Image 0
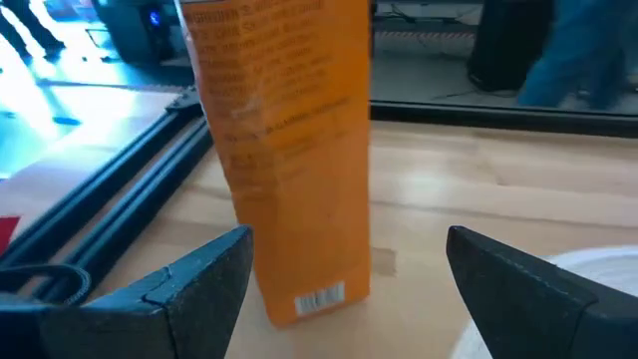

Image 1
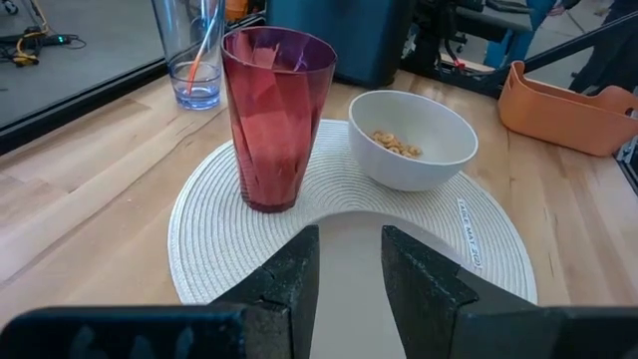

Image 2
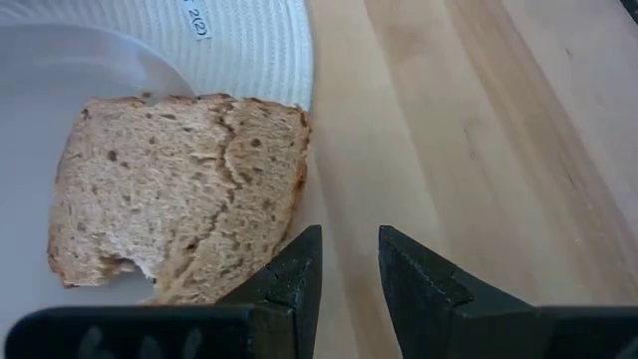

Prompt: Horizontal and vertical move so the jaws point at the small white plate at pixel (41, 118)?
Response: Left by 14.4 cm; up by 3.2 cm

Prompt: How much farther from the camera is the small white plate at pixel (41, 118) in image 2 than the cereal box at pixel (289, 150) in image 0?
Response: 2.7 cm

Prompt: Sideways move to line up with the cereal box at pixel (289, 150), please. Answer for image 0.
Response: Left by 2.3 cm

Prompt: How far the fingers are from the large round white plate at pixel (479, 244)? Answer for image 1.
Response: 28.5 cm

